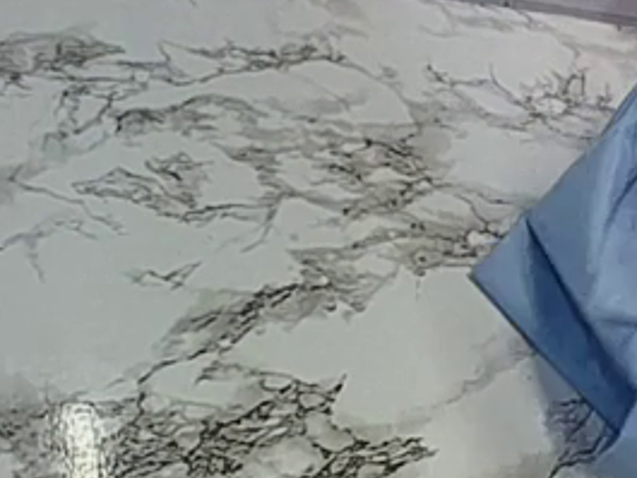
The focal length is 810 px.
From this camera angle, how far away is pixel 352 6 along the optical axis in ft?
1.773

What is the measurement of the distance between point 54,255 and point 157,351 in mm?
68

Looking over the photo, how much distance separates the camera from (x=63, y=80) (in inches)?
16.69

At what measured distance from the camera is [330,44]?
0.512m

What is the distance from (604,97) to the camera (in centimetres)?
59.5

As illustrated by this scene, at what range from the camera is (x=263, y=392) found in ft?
1.217

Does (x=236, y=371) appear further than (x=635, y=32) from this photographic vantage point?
No

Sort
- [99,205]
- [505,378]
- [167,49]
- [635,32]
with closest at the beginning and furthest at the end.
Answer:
[99,205] → [505,378] → [167,49] → [635,32]

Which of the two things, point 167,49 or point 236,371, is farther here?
point 167,49

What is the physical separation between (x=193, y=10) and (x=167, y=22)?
0.073ft

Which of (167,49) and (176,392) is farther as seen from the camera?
(167,49)

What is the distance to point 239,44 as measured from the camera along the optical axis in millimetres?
483

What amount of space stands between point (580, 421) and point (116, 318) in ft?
0.835

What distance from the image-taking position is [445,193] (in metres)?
0.478

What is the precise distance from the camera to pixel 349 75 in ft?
1.647

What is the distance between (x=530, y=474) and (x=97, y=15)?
354mm

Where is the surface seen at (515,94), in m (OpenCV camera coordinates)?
(0.139, -0.101, 0.554)

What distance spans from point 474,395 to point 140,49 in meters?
0.269

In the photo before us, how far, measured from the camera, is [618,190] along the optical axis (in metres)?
0.374

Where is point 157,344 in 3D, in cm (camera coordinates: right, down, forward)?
(-7.4, 4.8, 36.5)

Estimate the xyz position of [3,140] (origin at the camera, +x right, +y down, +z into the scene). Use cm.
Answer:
(-16.0, -5.1, 39.1)

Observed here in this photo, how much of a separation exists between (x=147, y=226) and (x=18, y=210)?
6.5cm

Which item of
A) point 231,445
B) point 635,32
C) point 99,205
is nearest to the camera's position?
point 231,445
